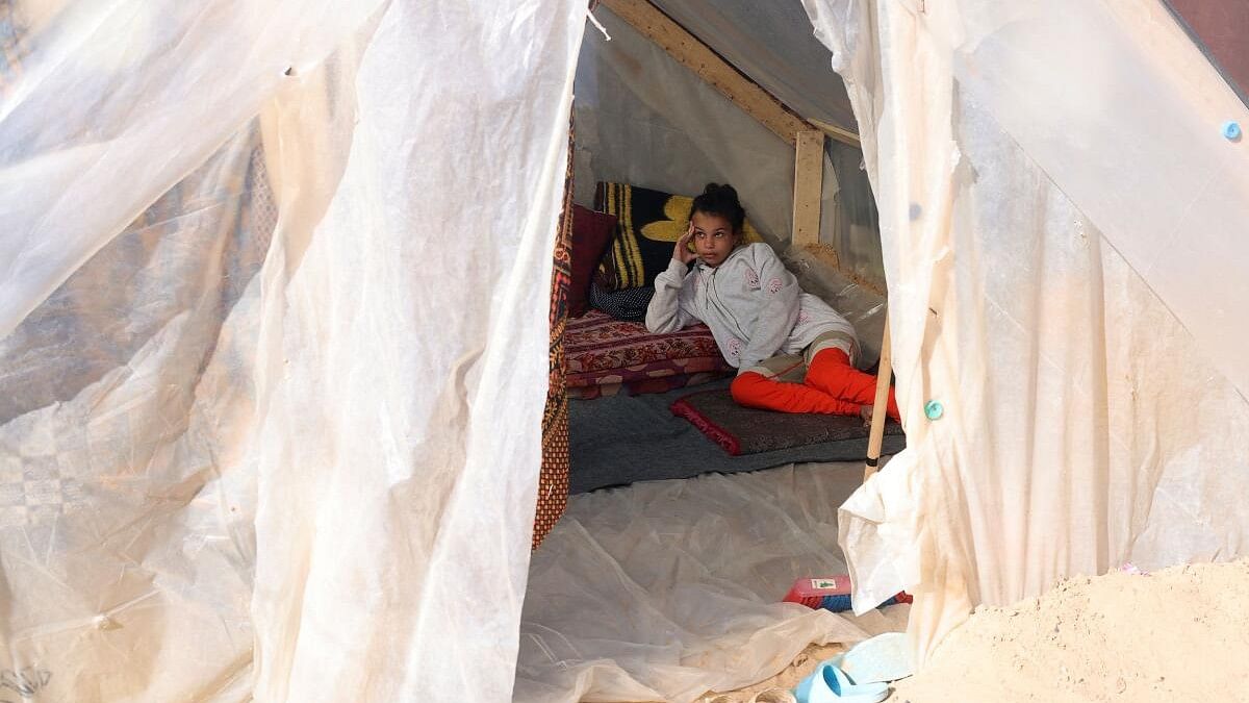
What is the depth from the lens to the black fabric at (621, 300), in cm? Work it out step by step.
Opposite edges: (588, 298), (650, 301)
True size across the line of sight ≈ 24.6 cm
Apparent size = √((650 − 588)² + (301 − 298)²) = 62 px
Focal length ≈ 1160 px
Distance from the camera = focal length × true size / apparent size = 1160 × 24.6 / 62 = 460.3 cm
